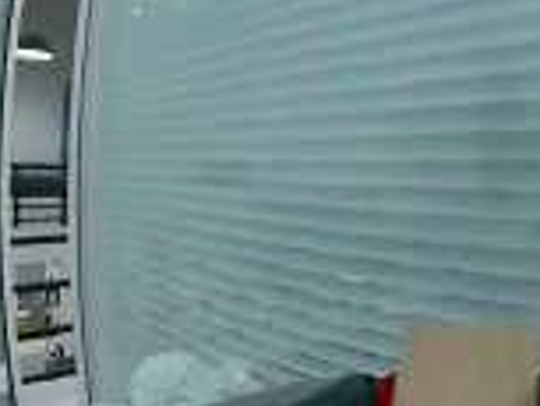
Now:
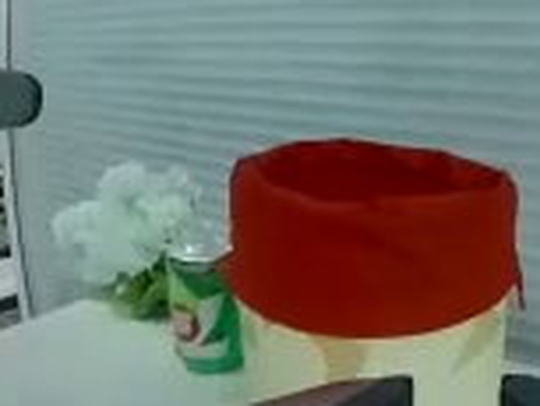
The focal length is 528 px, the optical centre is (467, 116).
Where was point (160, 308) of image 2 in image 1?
out of view
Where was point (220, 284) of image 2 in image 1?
out of view
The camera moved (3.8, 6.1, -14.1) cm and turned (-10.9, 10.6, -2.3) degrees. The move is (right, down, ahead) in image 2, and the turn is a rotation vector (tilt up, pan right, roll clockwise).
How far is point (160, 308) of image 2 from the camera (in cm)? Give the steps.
In image 1: out of view, so can't triangulate
Depth by eye ~ 46.7 cm
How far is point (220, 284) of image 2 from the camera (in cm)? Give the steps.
In image 1: out of view, so can't triangulate
Depth by eye ~ 38.7 cm
